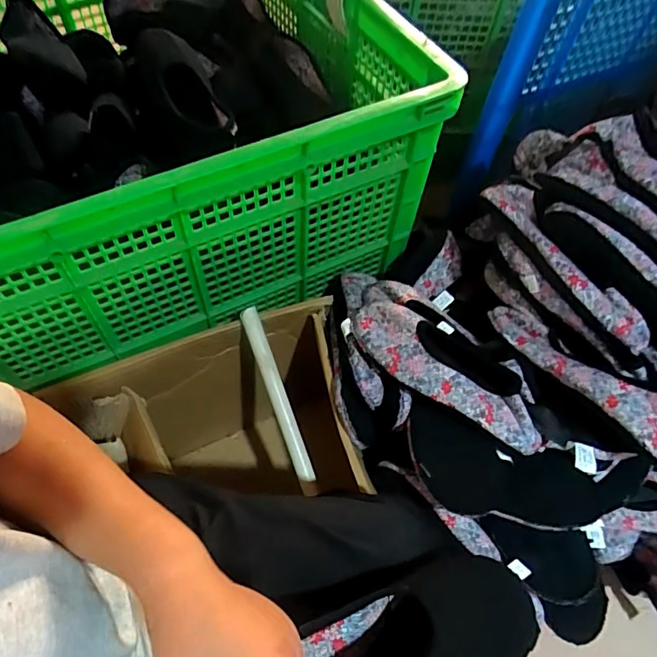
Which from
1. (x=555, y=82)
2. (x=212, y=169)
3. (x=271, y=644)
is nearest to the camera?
(x=271, y=644)

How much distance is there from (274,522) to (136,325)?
36.1 centimetres

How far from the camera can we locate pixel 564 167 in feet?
2.04

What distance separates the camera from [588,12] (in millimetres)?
760

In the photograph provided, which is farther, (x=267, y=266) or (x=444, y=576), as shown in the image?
(x=267, y=266)

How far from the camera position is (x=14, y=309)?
53.2cm

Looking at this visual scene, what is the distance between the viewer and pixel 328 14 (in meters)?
0.84

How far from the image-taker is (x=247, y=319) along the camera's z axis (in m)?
0.67

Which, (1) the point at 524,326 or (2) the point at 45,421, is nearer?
(2) the point at 45,421

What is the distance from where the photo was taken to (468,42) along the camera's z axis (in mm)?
1106

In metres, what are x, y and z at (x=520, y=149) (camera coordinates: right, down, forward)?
(0.260, -0.240, 0.749)

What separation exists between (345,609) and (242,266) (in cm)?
46.4

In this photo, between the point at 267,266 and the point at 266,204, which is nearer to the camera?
the point at 266,204

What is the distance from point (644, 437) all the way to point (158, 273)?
0.58 meters

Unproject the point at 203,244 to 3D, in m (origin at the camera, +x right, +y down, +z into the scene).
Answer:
(-0.158, -0.101, 0.610)

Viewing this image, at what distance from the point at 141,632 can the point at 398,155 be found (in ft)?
2.00

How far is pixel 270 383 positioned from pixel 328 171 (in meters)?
0.28

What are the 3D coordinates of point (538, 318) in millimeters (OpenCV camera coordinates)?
(264, -6, 662)

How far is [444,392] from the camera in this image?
57.1cm

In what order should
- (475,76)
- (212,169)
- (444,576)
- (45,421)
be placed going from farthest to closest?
(475,76), (212,169), (444,576), (45,421)

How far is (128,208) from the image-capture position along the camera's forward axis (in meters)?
0.51

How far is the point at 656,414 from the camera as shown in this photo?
0.56 meters

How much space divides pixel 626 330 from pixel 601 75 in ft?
1.60
